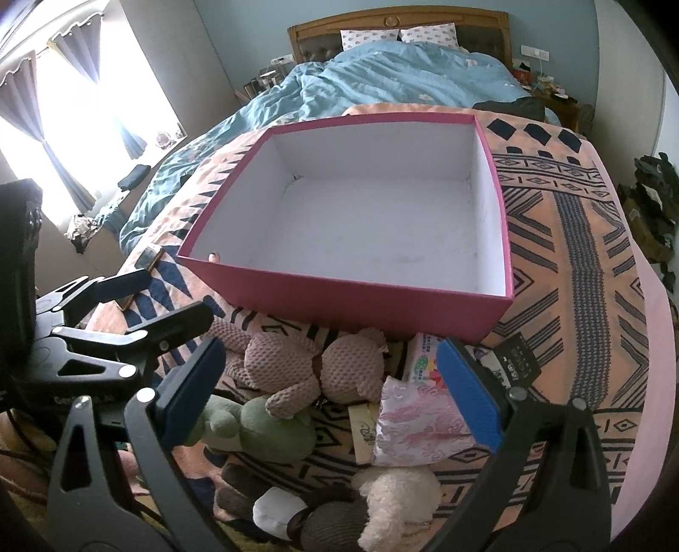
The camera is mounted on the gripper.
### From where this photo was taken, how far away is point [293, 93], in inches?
45.1

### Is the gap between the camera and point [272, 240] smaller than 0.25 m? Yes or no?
No.

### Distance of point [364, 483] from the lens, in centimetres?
14.3

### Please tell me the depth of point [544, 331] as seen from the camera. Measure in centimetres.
19.0

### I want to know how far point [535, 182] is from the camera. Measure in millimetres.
286

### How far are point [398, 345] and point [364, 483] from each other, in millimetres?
133

